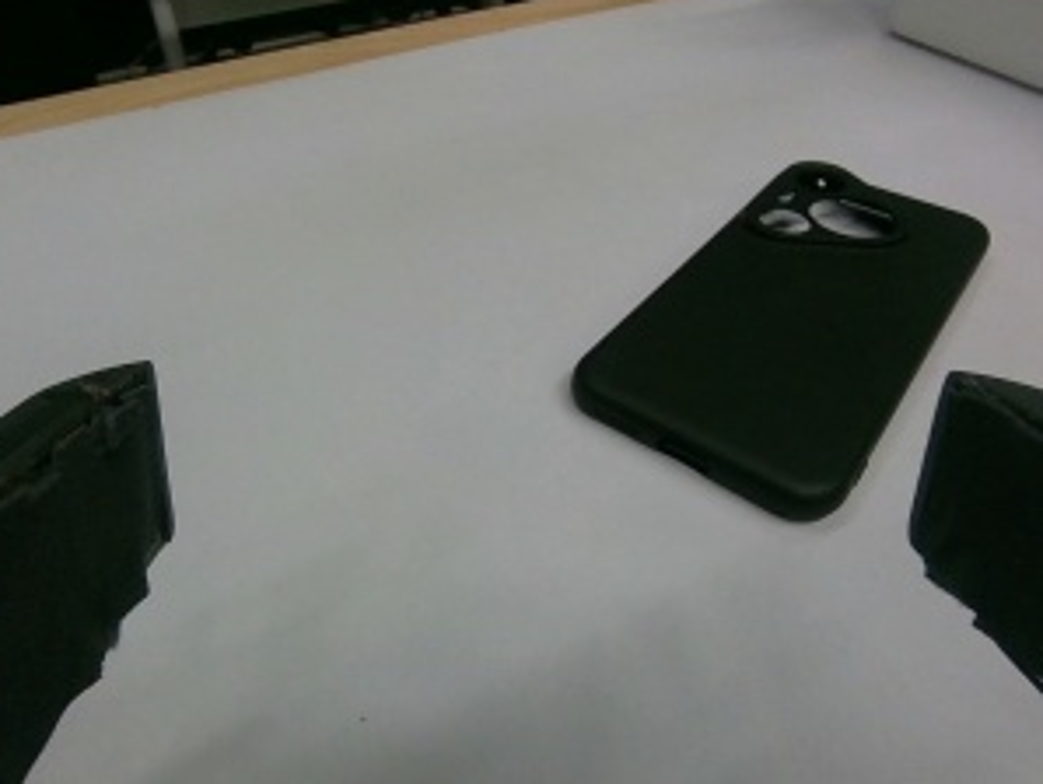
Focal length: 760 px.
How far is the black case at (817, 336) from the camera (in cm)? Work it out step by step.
True size: about 7.3 cm
Edge pixels: (686, 263), (903, 384)
Size in pixels = sqrt((903 - 686)^2 + (384 - 263)^2) = 248 px
Distance = focal length * true size / size in pixels = 760 * 7.3 / 248 = 22.4 cm
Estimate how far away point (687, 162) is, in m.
0.322
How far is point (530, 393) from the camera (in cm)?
21.9
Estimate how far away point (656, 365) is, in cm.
21.3
